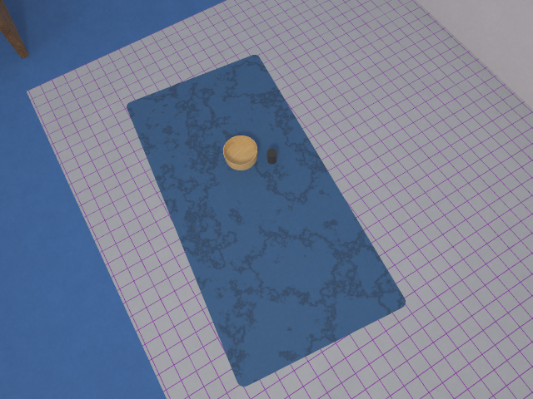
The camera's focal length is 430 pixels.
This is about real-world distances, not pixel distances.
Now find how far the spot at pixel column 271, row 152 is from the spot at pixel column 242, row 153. Approx. 6.0 centimeters
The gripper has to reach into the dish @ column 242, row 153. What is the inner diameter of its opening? Approx. 6.1 centimeters
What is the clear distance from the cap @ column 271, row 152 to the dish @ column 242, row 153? Approx. 1.8 centimeters
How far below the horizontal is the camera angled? Approx. 66 deg
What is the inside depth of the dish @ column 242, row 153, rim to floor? Approx. 1.9 centimeters
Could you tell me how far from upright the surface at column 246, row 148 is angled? Approx. 89 deg
